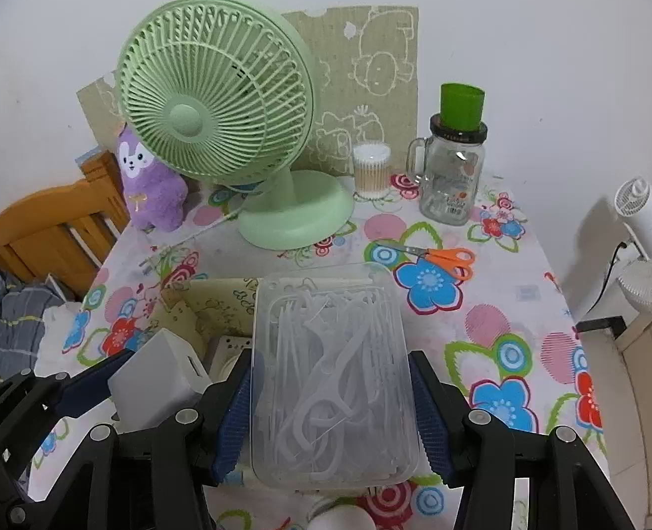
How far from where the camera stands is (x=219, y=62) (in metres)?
0.192

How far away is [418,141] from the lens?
376 mm

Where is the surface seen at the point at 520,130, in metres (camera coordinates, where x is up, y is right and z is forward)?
(0.241, 0.338, 0.424)

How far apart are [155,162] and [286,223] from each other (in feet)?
0.794

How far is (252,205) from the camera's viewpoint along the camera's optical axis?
17.84 inches

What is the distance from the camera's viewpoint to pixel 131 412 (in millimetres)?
107

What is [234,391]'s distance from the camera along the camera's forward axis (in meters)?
0.090

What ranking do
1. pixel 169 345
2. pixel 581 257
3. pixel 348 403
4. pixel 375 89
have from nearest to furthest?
pixel 348 403 → pixel 169 345 → pixel 375 89 → pixel 581 257

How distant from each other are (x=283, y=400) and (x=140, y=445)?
56 mm

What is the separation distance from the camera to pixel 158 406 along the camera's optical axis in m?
0.106

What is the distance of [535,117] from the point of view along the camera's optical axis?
1.309 ft

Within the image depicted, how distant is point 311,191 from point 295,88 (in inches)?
9.13

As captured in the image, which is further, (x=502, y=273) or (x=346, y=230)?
(x=346, y=230)

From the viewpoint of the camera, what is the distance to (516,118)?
16.08 inches

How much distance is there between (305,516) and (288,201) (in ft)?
1.271

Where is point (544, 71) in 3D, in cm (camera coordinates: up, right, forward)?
(32.4, 35.2, 33.0)

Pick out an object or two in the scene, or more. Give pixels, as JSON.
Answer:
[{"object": "clear plastic case", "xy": [331, 377]}]

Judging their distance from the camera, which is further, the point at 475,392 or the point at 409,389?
the point at 475,392
